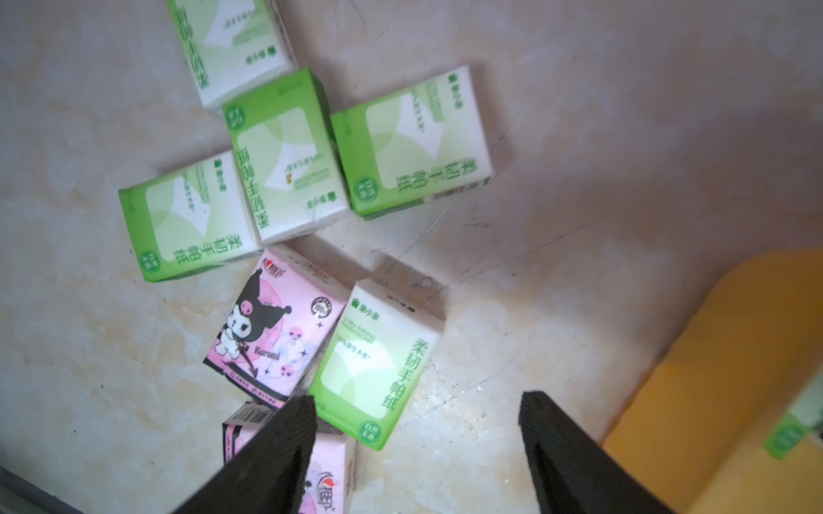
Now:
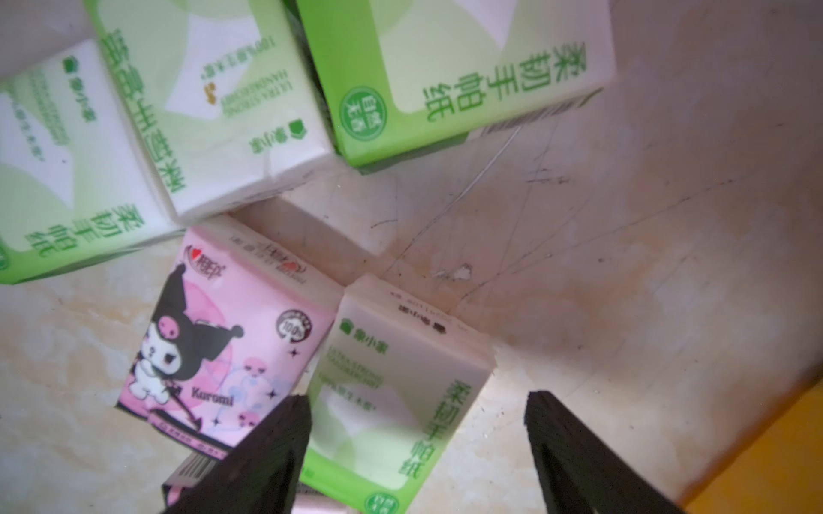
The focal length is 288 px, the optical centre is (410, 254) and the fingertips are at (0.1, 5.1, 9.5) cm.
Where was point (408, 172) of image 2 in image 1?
[392, 220]
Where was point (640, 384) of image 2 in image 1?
[550, 362]
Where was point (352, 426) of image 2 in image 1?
[354, 370]
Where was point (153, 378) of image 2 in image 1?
[231, 340]
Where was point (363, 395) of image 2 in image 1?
[362, 348]
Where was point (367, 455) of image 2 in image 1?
[362, 391]
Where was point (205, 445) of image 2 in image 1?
[257, 389]
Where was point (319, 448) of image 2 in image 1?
[330, 386]
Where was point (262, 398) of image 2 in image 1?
[297, 355]
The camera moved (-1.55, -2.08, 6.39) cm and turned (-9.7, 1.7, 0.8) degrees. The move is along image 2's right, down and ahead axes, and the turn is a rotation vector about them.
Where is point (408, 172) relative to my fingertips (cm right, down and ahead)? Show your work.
In image 1: (392, 220)
Lens distortion: small
Without the rotation = (392, 220) rotated by (9.7, -1.7, -0.8) degrees = (382, 169)
Disparity in x = 382 - 408 = -26 px
Pixels from centre = 382 - 410 = -28 px
Depth = (focal length * move right - pixels from centre * move ahead) / disparity = (288 * (-1.55) - (-28) * 6.39) / (-26) = (-446.4 - (-178.92)) / (-26) = -267.48 / (-26) = 10.3 cm
Right of the camera ≈ -0.1 cm
Down from the camera ≈ -2.7 cm
Offset = (right, down, depth) - fingertips = (-0.1, -2.7, 10.3) - (0.1, 5.1, 9.5) = (-0.2, -7.8, 0.8) cm
Is that point where the fingertips would close? no
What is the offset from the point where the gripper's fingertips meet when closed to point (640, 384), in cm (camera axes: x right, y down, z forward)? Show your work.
In image 1: (550, 362)
Lens distortion: small
Without the rotation = (550, 362) rotated by (9.7, -1.7, -0.8) degrees = (535, 306)
Disparity in x = 535 - 640 = -105 px
Pixels from centre = 535 - 410 = 125 px
Depth = (focal length * move right - pixels from centre * move ahead) / disparity = (288 * (-1.55) - 125 * 6.39) / (-105) = (-446.4 - 798.75) / (-105) = -1245.15 / (-105) = 11.9 cm
Right of the camera ≈ 9.5 cm
Down from the camera ≈ 5.0 cm
Offset = (right, down, depth) - fingertips = (9.5, 5.0, 11.9) - (0.1, 5.1, 9.5) = (9.4, -0.1, 2.4) cm
Is that point where the fingertips would close? no
